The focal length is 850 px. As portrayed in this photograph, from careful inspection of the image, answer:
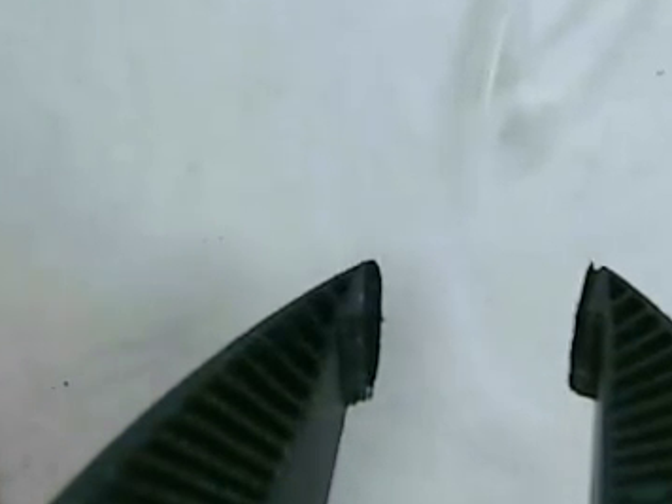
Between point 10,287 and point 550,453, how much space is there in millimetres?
125

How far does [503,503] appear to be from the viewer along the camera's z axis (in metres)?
0.17

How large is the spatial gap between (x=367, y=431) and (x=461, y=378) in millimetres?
23

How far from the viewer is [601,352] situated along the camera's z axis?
0.391ft

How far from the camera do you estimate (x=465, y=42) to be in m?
0.19

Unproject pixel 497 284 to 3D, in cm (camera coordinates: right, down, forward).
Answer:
(3.5, 0.7, 18.1)

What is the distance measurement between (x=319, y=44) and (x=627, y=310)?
10.7cm

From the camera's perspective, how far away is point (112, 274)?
199mm

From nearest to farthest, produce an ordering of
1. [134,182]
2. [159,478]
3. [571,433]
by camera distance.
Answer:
[159,478] → [571,433] → [134,182]

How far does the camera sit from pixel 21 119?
211 millimetres

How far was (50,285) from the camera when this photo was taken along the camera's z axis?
20.1cm

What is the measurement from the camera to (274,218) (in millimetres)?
194

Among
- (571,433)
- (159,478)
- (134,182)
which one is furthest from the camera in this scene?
(134,182)

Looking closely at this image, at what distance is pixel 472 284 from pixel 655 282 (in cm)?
3.9

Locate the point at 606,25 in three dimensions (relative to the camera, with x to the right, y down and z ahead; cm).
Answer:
(6.2, -5.2, 18.6)

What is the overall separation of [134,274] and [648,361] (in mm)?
123

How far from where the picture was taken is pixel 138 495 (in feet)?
0.30

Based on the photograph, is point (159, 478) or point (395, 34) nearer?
point (159, 478)

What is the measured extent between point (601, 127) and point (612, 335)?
0.08 metres

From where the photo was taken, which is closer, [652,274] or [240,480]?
[240,480]

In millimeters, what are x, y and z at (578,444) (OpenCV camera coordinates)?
(49, 39, 172)

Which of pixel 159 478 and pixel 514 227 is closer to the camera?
pixel 159 478

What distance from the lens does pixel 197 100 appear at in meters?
0.20
